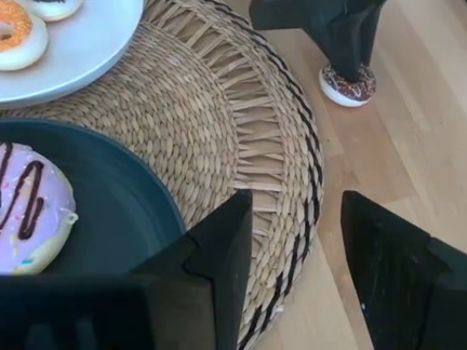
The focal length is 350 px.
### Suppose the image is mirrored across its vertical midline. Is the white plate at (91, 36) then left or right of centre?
right

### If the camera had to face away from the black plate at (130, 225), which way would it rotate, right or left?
right

